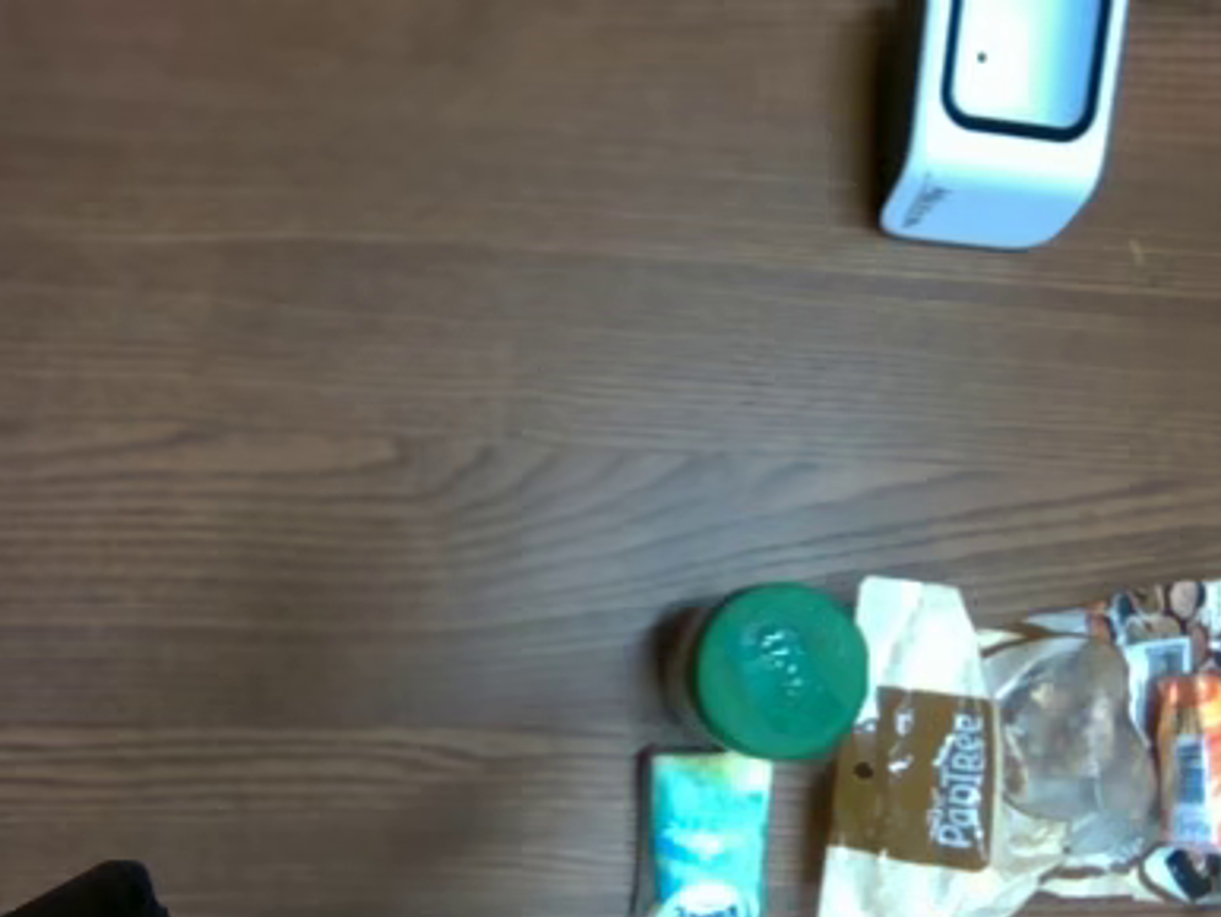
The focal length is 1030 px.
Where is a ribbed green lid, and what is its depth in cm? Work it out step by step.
Location: (776, 684)
Opposite edges: (694, 671), (865, 671)
Apparent size = 865 - 694 = 171 px
True size ≈ 6.4 cm
Depth = focal length * true size / apparent size = 1030 * 6.4 / 171 = 38.5 cm
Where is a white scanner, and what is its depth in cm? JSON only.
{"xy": [1016, 64], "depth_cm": 43.4}
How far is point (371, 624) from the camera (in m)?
0.432
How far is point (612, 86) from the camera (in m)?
0.476
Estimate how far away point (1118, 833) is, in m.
0.464
